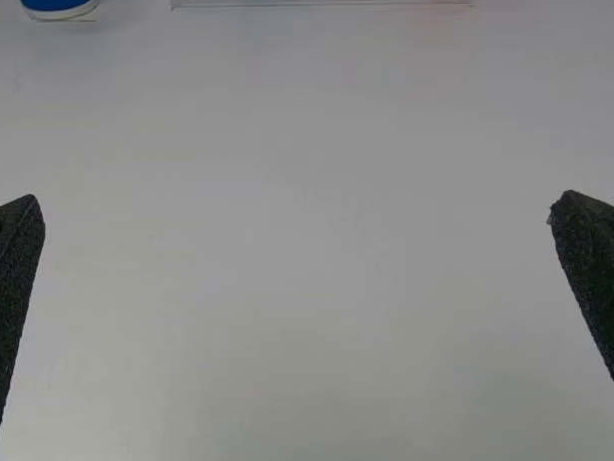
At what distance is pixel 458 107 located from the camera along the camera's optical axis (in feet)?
1.32

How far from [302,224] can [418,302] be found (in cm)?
7.0

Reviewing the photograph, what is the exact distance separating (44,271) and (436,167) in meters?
0.21

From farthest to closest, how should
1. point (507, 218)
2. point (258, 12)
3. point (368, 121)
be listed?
point (258, 12) > point (368, 121) > point (507, 218)

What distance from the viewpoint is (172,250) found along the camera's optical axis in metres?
0.30

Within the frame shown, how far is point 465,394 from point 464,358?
1.7 centimetres

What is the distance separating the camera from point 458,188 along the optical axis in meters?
0.34

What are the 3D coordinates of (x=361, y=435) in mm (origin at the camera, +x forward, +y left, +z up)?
(233, -19, -73)

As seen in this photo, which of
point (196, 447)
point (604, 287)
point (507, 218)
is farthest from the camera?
point (507, 218)

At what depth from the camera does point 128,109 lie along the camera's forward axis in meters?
0.39

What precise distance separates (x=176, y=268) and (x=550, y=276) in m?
0.17

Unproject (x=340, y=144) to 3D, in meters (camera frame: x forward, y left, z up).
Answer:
(0.369, -0.018, 0.049)

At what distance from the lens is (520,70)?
0.44 metres

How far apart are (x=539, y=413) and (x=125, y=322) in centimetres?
16.5

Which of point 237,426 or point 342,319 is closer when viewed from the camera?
point 237,426

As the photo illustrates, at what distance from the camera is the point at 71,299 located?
0.28 metres

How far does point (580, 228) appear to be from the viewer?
11.5cm

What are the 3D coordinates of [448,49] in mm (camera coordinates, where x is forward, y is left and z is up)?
(460, -98, 126)

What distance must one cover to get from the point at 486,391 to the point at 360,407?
0.158 ft

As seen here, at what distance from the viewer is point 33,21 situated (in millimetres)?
491

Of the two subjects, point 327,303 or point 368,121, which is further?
point 368,121

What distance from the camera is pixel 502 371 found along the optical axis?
25.7 centimetres
